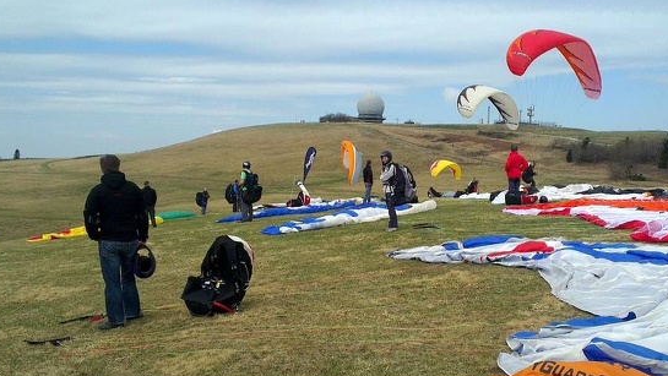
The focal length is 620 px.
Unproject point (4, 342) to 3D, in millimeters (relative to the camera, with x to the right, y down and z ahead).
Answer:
(-3693, 1742, 7138)

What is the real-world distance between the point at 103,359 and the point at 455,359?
11.4ft

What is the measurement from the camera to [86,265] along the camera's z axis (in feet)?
40.6

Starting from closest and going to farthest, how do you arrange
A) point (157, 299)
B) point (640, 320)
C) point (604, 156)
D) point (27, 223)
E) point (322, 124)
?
point (640, 320), point (157, 299), point (27, 223), point (604, 156), point (322, 124)

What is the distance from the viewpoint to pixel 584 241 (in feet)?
33.4

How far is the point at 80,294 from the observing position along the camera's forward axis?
378 inches

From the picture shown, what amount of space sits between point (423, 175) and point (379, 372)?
38863 millimetres

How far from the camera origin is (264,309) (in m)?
7.64

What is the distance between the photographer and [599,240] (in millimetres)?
10368

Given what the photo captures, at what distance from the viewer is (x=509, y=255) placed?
353 inches

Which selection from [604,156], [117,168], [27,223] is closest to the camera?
[117,168]

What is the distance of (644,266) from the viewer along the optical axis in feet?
25.8

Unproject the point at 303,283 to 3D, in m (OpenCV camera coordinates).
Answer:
(-0.44, 1.40, 9.02)

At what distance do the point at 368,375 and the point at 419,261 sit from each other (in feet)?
15.3

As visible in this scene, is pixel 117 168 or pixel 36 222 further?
pixel 36 222

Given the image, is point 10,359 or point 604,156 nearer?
point 10,359

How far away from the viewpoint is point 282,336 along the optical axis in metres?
6.46

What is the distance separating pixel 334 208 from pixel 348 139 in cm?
3981

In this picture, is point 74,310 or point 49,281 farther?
point 49,281

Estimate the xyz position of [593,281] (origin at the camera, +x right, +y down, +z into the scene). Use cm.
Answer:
(323, 116, 745)

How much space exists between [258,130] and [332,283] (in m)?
68.6

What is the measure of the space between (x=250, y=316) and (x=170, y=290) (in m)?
2.47

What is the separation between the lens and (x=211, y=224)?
60.4 ft
